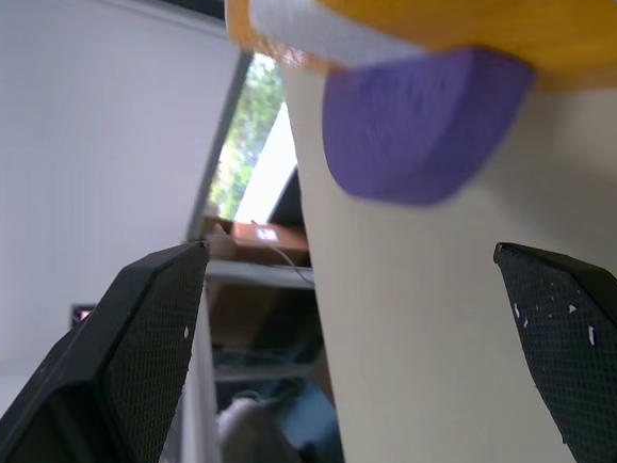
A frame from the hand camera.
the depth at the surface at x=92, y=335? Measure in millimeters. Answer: 63 mm.
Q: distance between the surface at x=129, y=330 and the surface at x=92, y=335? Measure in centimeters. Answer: 0.5 cm.
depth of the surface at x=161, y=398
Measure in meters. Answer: 0.073 m.
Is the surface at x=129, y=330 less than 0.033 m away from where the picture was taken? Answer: No.
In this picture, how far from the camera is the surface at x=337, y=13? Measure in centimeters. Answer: 11.1 cm.
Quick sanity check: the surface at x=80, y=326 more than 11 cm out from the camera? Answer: No.
